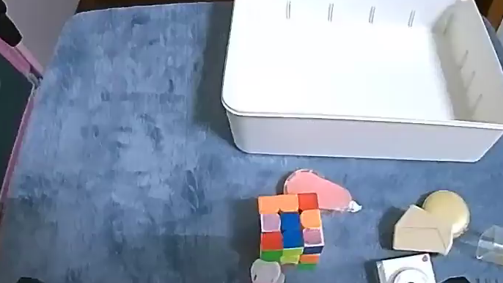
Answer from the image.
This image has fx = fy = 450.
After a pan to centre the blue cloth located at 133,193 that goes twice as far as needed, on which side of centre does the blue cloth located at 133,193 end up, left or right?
Right.
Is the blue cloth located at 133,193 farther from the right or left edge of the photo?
Right.
